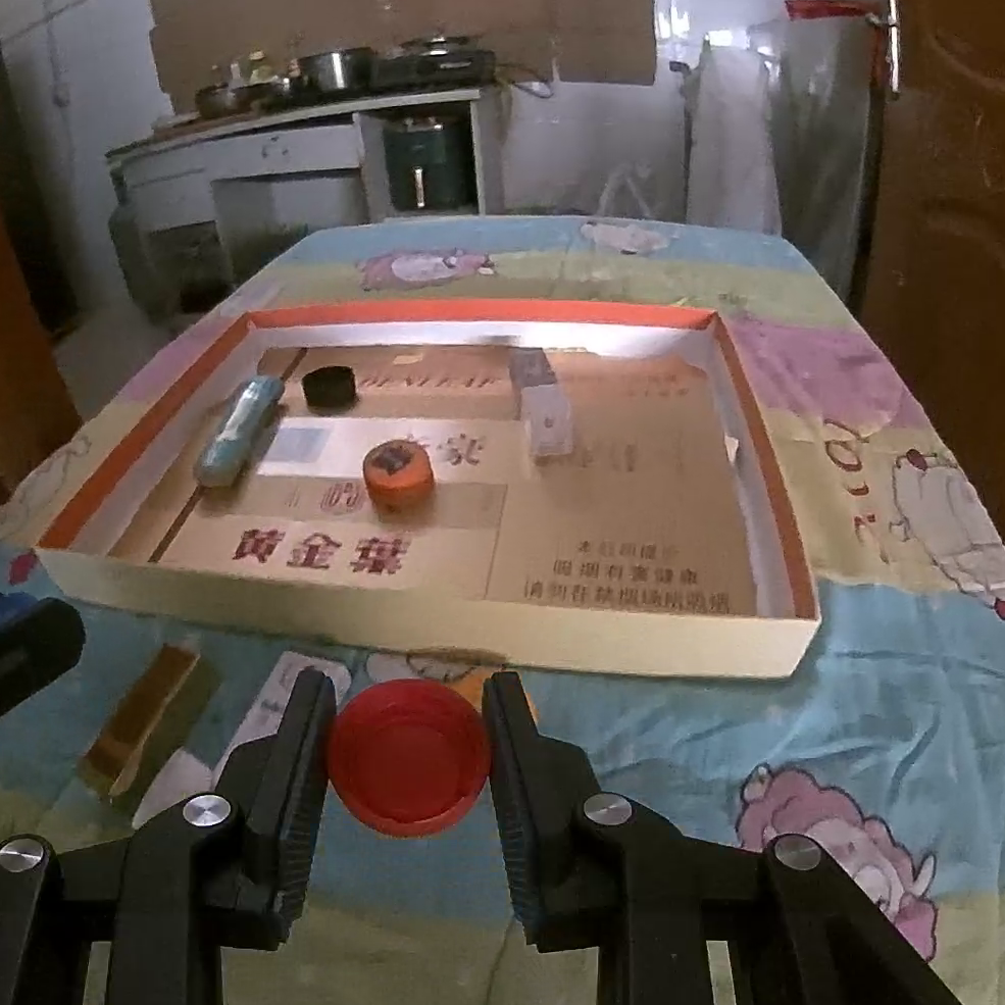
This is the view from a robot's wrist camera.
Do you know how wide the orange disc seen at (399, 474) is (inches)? about 1.1 inches
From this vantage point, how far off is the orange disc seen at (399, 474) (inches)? about 10.5 inches
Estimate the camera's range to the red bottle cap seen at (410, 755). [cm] about 11.3 centimeters
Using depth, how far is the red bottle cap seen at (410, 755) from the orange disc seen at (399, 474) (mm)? about 168 millimeters
